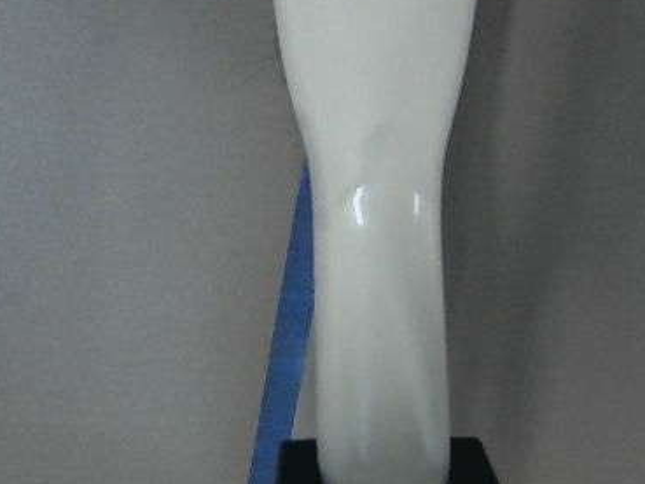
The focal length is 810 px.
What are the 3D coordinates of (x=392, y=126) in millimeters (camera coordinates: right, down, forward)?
(13, -21, 149)

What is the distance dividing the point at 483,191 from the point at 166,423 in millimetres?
112

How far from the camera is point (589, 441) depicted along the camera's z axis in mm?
251

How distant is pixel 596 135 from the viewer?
223mm

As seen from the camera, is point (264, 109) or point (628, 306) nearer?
point (264, 109)

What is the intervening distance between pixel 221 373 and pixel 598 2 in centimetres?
14.4

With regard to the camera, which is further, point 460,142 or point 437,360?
point 460,142

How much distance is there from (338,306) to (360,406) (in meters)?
0.02

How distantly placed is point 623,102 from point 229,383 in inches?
5.30

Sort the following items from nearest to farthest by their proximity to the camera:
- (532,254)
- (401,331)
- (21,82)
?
(401,331) < (21,82) < (532,254)

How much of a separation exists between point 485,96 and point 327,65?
80 millimetres

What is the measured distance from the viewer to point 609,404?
248 mm

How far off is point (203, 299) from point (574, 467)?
0.410ft

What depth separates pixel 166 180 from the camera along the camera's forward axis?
21.6 centimetres

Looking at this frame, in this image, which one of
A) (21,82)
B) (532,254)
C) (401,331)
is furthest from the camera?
(532,254)

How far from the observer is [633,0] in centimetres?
21.2

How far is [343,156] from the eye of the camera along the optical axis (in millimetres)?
150

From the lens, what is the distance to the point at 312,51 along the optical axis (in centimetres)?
15.1

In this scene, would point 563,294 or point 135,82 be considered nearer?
point 135,82

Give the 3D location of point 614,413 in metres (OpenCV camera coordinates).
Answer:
(0.088, 0.052, 0.249)

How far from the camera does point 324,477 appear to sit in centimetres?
14.9

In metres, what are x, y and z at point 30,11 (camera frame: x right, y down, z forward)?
(-0.073, -0.058, 0.199)

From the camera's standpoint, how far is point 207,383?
23.4cm
